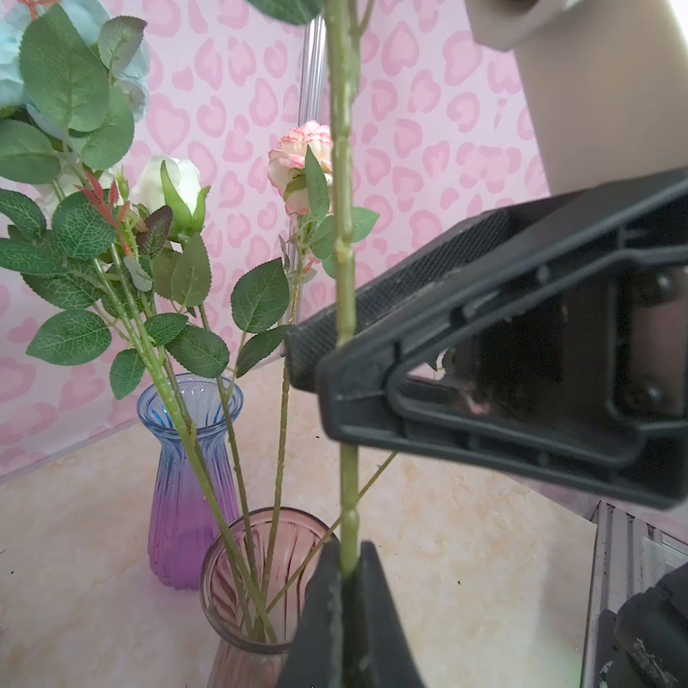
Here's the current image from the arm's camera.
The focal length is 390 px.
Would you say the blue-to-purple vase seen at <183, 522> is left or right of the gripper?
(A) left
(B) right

(A) left

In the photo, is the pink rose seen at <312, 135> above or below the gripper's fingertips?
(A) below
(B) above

(B) above

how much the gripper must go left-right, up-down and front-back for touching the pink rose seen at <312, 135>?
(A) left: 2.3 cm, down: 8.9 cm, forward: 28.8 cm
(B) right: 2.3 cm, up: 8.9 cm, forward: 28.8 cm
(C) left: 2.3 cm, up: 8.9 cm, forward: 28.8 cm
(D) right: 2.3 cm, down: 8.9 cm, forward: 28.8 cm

(C) left: 2.3 cm, up: 8.9 cm, forward: 28.8 cm

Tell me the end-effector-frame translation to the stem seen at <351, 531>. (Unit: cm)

right: 0.2 cm, up: 1.6 cm, back: 0.3 cm

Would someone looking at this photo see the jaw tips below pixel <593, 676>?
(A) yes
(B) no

(B) no

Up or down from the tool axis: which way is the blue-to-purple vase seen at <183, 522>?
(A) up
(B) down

(B) down

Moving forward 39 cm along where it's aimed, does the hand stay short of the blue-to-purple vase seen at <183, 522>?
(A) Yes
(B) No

(B) No

